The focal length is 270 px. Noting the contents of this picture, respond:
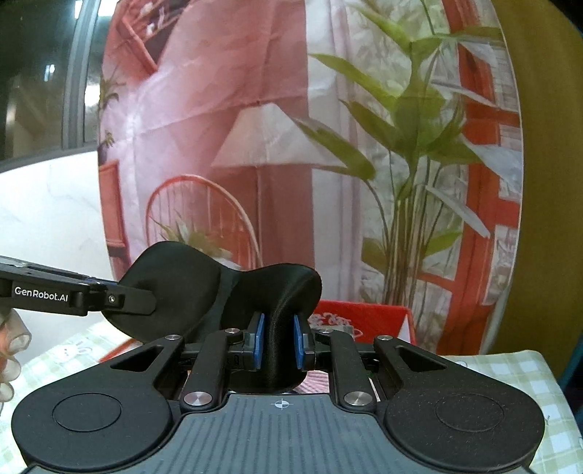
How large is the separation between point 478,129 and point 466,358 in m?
0.402

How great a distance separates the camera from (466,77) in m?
0.307

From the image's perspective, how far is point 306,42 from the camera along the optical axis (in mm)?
410

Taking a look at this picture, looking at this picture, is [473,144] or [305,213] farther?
[305,213]

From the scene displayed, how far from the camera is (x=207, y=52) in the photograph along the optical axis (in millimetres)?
515

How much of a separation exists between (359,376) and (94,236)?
1261mm

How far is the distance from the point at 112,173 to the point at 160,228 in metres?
0.343

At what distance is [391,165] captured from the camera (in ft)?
1.409

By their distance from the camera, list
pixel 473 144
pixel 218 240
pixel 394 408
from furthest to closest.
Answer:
pixel 218 240 > pixel 473 144 > pixel 394 408

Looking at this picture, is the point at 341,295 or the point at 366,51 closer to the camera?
the point at 366,51

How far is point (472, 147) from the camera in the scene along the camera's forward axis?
345 mm

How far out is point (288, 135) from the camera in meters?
0.481

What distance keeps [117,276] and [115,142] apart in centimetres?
51.6

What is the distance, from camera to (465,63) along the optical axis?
29.7 centimetres

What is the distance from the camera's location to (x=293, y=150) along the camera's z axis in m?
0.487

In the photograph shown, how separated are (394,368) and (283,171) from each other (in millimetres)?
479

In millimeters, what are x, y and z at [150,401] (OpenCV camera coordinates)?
(-30, 35, 52)

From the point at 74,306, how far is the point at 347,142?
466 mm

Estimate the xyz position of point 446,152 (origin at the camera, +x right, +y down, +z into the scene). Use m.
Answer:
(0.286, -0.171, 0.374)

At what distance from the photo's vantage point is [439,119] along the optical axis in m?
0.360

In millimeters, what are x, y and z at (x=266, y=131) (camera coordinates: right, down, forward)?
(-23, -240, 496)

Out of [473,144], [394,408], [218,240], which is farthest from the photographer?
[218,240]

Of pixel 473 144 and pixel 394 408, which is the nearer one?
pixel 394 408
